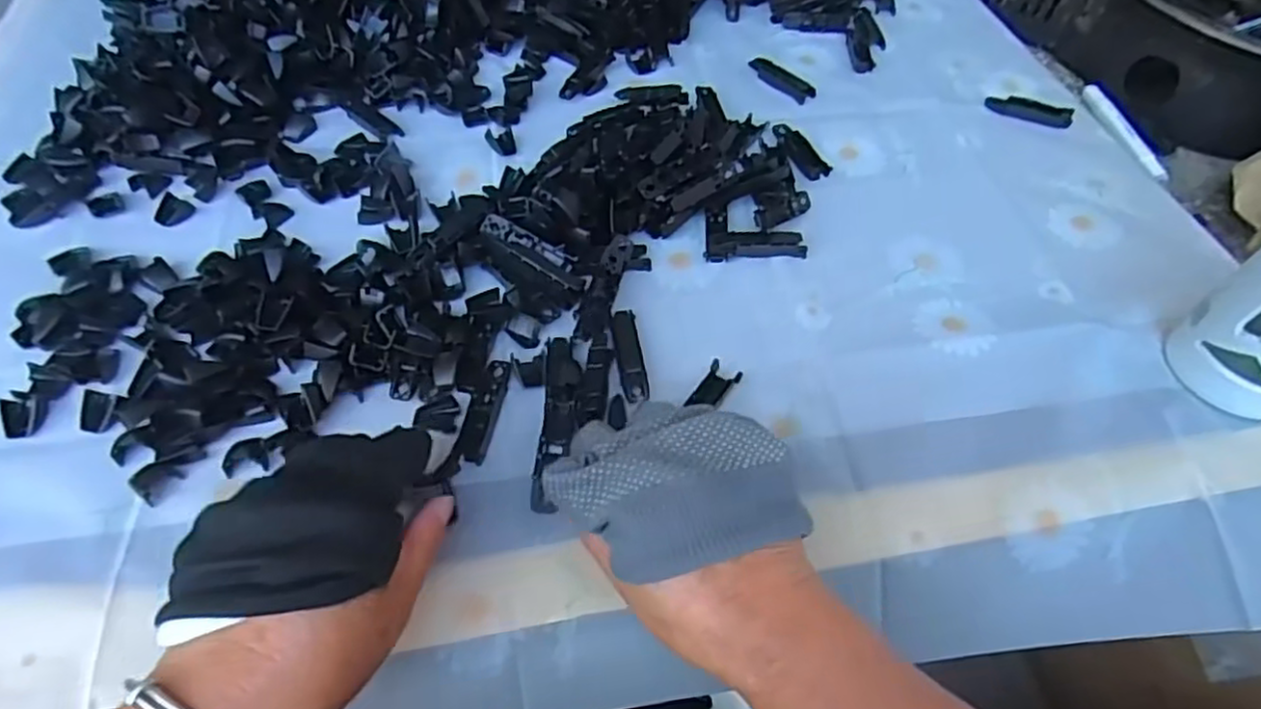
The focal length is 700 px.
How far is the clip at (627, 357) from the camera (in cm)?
40.9
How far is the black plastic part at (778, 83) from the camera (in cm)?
59.0
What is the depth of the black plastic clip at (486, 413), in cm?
38.2
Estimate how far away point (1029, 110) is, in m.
0.561
